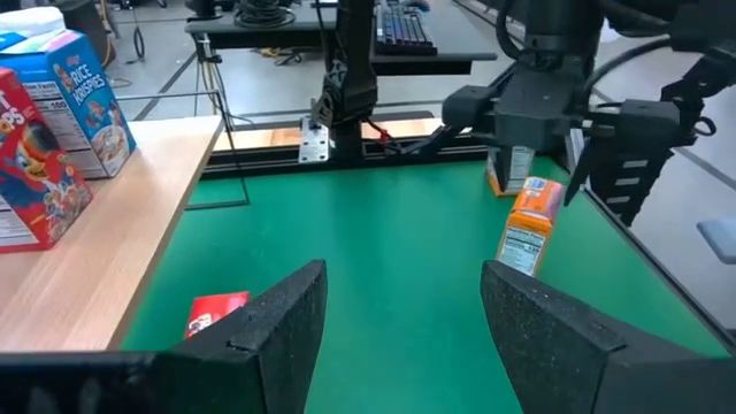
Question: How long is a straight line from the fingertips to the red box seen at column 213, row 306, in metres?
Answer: 0.218 metres.

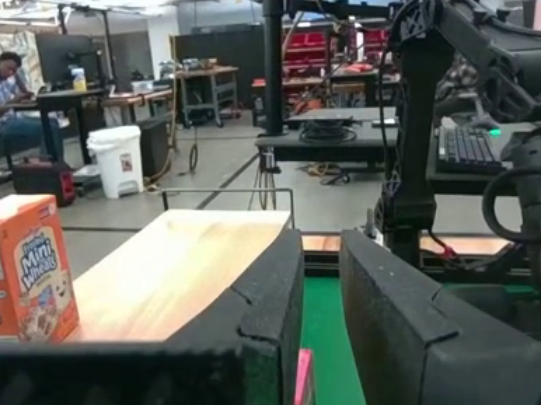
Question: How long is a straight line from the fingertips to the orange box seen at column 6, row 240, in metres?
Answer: 0.297 metres.

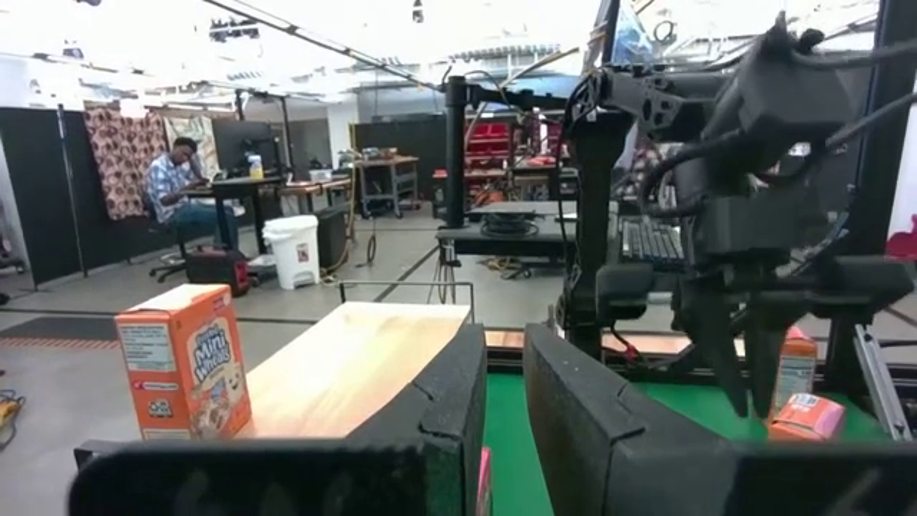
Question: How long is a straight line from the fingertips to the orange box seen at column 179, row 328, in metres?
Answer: 0.297 metres.

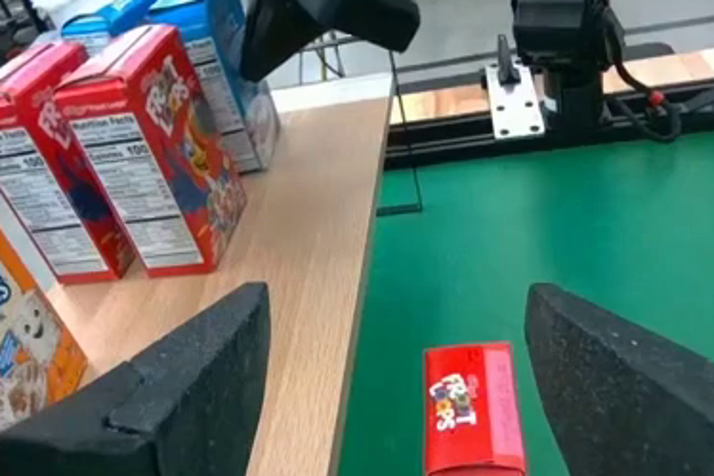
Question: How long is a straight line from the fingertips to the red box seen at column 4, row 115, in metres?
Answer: 0.270 metres.

